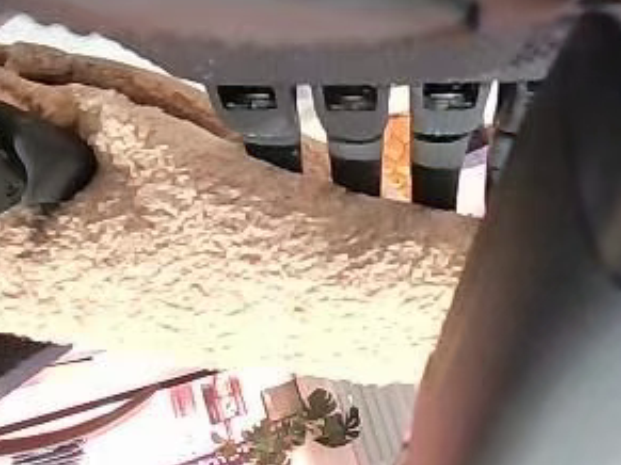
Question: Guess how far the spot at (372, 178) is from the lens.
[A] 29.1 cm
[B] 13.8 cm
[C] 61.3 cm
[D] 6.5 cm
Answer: [B] 13.8 cm

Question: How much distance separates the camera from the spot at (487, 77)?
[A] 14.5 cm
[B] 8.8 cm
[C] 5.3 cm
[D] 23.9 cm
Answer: [B] 8.8 cm

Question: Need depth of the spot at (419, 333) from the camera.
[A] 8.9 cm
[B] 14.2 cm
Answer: [B] 14.2 cm

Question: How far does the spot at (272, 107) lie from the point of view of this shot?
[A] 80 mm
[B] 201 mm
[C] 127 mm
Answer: [C] 127 mm

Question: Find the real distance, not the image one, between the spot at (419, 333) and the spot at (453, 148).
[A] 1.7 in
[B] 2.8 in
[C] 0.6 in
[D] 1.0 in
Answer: [A] 1.7 in

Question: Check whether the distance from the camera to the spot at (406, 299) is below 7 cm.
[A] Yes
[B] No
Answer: [B] No

